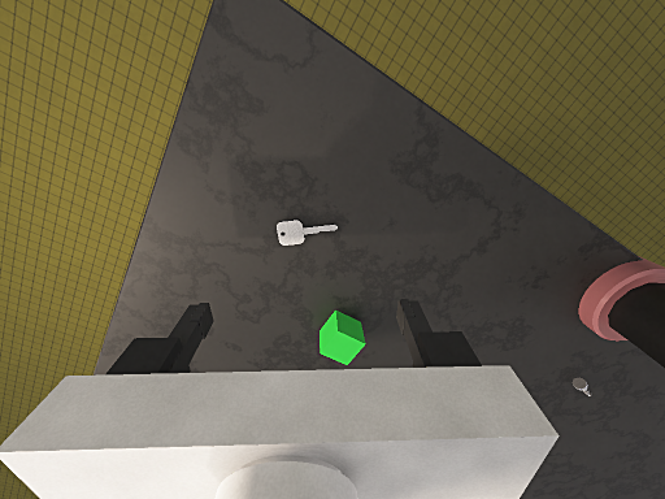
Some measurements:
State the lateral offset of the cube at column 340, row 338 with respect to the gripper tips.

Right 26mm.

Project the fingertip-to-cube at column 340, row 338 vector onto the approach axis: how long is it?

67mm.

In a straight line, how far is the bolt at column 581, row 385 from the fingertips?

392mm.

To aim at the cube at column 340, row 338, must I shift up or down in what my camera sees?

Down.

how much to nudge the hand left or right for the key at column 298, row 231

Left 12mm.

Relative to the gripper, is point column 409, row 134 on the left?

No.

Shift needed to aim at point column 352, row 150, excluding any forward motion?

Right 35mm; up 75mm.

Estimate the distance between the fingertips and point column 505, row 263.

220mm.

